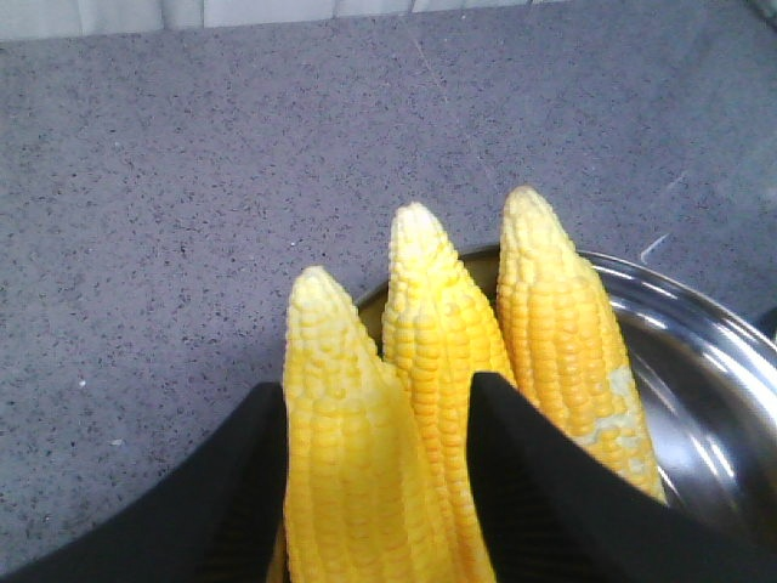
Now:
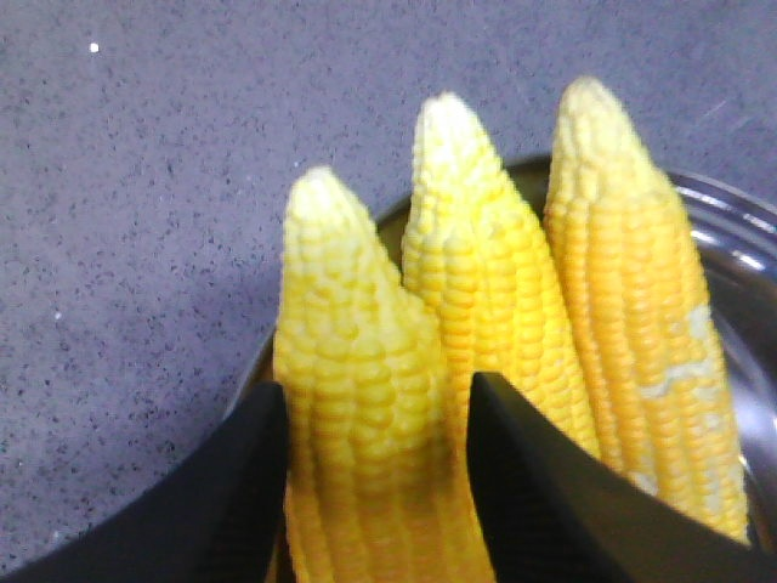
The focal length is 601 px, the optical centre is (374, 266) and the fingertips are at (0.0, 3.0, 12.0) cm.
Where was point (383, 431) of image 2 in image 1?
[365, 470]
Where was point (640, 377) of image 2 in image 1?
[574, 428]
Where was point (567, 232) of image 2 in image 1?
[513, 309]
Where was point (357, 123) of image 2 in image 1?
[347, 206]
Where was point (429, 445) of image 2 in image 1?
[400, 480]
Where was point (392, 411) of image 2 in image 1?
[372, 454]
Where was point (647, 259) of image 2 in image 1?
[574, 331]
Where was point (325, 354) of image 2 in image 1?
[320, 411]
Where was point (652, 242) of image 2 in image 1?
[578, 317]
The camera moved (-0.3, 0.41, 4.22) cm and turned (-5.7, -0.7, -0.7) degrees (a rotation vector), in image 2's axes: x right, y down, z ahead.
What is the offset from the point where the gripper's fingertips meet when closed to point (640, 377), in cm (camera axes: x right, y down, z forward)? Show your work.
Same point in image 1: (574, 428)
Lens distortion: small
With the camera's turn undone = (574, 428) rotated by (5.7, 0.7, 0.7) degrees = (576, 368)
Parallax in x = 576 - 640 = -64 px
Pixels from centre = 576 - 374 = 202 px
Depth = (focal length * move right - pixels from centre * move ahead) / parallax = (601 * (-0.3) - 202 * 4.22) / (-64) = (-180.3 - 852.44) / (-64) = -1032.74 / (-64) = 16.1 cm
Right of the camera = (x - centre x) * depth / focal length = (640 - 374) * 16.1 / 601 = 7.1 cm
Down from the camera = (y - centre y) * depth / focal length = (377 - 266) * 16.1 / 601 = 3.0 cm
Offset = (right, down, depth) - fingertips = (7.1, 3.0, 16.1) - (0.0, 3.0, 12.0) = (7.1, 0.0, 4.1) cm
Is that point where the fingertips would close? no
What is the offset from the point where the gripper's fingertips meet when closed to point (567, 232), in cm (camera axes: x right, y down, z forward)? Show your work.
Same point in image 1: (513, 309)
Lens distortion: small
With the camera's turn undone = (513, 309) rotated by (5.7, 0.7, 0.7) degrees = (520, 251)
Parallax in x = 520 - 567 = -47 px
Pixels from centre = 520 - 374 = 146 px
Depth = (focal length * move right - pixels from centre * move ahead) / parallax = (601 * (-0.3) - 146 * 4.22) / (-47) = (-180.3 - 616.12) / (-47) = -796.42 / (-47) = 16.9 cm
Right of the camera = (x - centre x) * depth / focal length = (567 - 374) * 16.9 / 601 = 5.4 cm
Down from the camera = (y - centre y) * depth / focal length = (232 - 266) * 16.9 / 601 = -1.0 cm
Offset = (right, down, depth) - fingertips = (5.4, -1.0, 16.9) - (0.0, 3.0, 12.0) = (5.4, -4.0, 4.9) cm
Is that point where the fingertips would close? no
